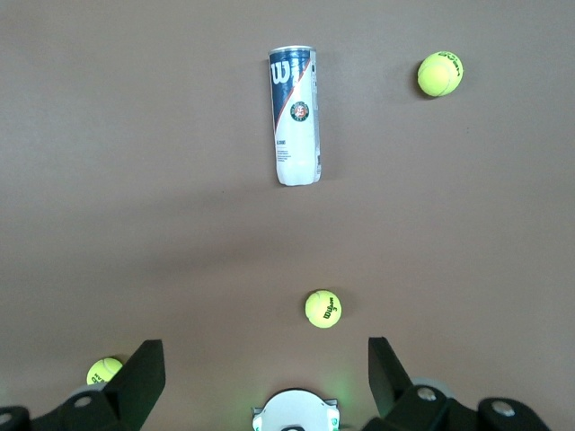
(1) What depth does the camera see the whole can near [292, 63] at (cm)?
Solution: 51.8cm
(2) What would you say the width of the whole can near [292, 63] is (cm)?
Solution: 7.0cm
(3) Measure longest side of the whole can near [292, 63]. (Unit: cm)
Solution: 20.8cm
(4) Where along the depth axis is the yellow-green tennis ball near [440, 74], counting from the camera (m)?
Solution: 0.535m
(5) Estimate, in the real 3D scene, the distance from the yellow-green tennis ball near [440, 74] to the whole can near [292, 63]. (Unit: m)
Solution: 0.231m
